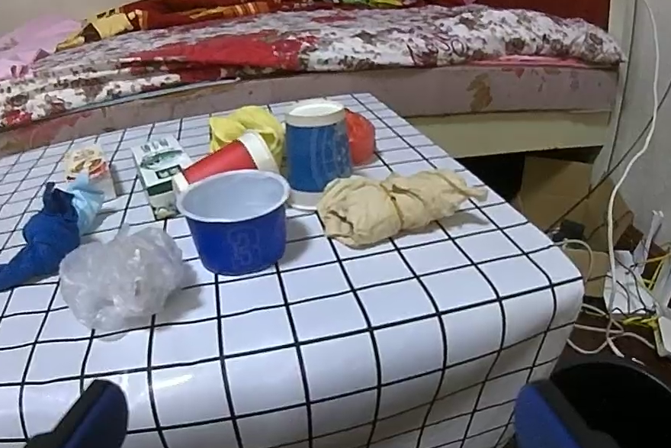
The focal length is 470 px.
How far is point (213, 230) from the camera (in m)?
0.311
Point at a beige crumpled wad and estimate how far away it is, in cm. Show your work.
Location: (393, 204)
Endpoints: (322, 222), (467, 181)
Size in the image = √((467 - 322)² + (222 - 181)²) = 151 px
Real size ≈ 11.9 cm
Depth = focal length · real size / size in the image = 470 · 11.9 / 151 = 37.0 cm
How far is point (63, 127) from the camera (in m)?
0.687
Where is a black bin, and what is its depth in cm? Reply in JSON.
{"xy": [629, 414], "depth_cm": 47.4}
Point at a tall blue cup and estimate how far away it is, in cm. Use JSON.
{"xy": [318, 155], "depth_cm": 38.5}
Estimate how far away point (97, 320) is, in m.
0.274
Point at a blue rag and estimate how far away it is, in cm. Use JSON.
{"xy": [46, 239], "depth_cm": 33.9}
